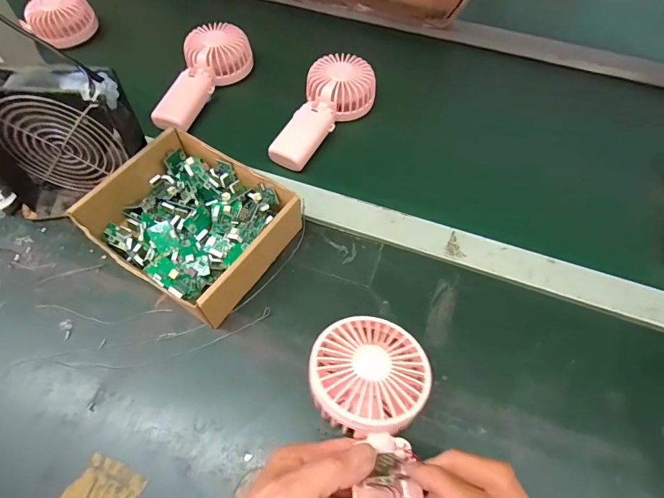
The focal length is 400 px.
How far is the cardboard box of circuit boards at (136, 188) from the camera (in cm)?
38.8
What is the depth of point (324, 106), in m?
0.465
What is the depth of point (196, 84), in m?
0.493
